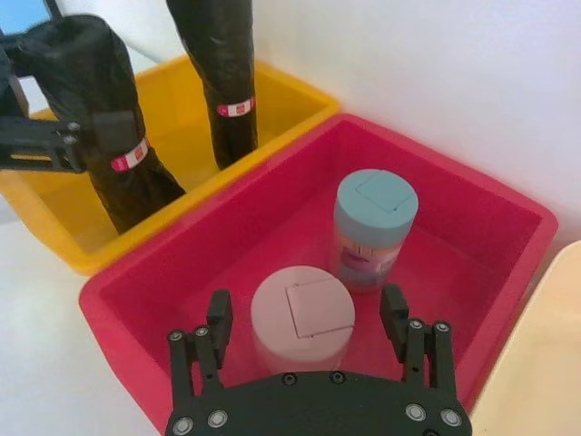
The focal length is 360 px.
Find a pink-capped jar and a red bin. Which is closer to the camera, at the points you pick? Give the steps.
Pink-capped jar: pixel (302, 318), depth: about 16.4 cm
Red bin: pixel (491, 236), depth: about 25.8 cm
Comparison: 16.4 < 25.8
Closer: pink-capped jar
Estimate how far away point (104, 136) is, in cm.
18.1
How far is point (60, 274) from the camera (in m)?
0.267
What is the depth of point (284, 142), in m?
0.273
